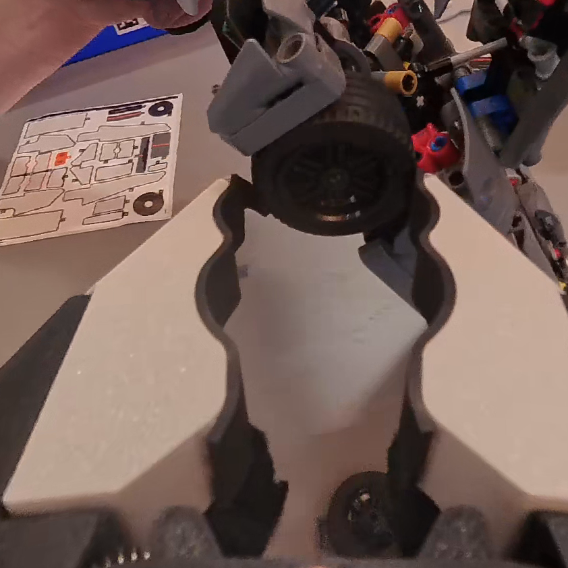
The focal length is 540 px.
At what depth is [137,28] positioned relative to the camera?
0.559 metres

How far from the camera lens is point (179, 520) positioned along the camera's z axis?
63 millimetres

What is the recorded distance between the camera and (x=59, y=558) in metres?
0.062

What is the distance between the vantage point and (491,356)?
8.0 cm

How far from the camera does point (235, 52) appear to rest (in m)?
0.139

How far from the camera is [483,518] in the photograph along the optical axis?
6.8cm

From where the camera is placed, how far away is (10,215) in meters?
0.450

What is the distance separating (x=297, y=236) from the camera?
0.389 m
